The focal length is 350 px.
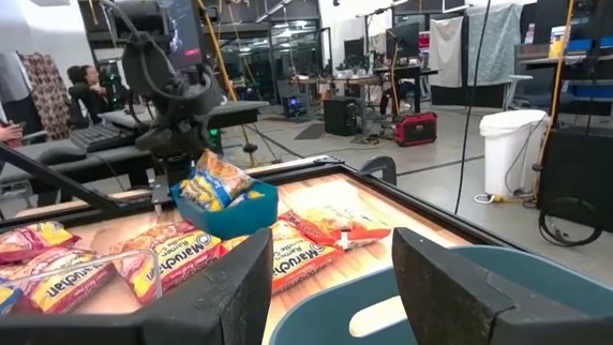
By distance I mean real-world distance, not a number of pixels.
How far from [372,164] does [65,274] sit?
575mm

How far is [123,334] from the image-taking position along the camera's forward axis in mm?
34

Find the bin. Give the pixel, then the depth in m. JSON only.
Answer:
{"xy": [232, 211], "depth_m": 0.513}

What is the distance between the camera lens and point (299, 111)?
5.550 metres

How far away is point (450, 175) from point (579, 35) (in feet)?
4.298

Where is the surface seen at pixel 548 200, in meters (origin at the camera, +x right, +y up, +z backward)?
(1.501, -0.177, -2.136)

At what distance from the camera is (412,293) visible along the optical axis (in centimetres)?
8.9

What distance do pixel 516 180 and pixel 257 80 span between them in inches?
159.23

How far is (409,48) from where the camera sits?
4.425m

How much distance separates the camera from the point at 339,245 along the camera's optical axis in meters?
0.455

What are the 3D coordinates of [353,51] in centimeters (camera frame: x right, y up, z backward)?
(70.9, 183.0, -530.6)

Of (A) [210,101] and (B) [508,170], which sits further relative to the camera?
(B) [508,170]

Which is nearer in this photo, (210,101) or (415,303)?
(415,303)

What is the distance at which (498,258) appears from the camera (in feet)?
0.777

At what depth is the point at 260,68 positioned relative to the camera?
5.446 meters

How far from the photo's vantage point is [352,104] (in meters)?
4.692

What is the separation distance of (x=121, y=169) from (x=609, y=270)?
211.9 cm

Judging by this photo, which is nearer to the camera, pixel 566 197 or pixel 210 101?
pixel 210 101
